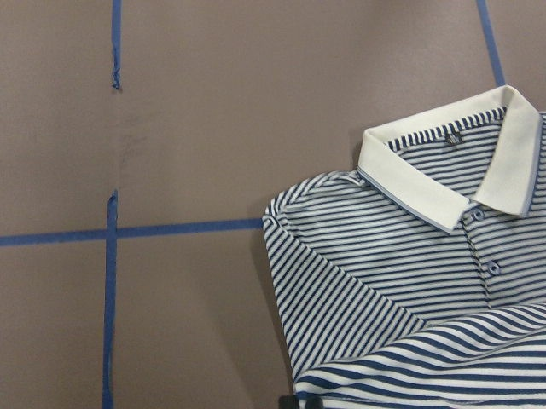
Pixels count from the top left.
Input: Checking: how far is the collar at pixel x=443, y=174 from my camera right now in inches? Digits only.
Output: 15.1
Input: I'd like the distance from the camera to point x=188, y=342. Give it in inches. Digits only.
Output: 14.0
Input: What depth does the camera see point x=115, y=238 at in inches? Digits only.
Output: 15.0
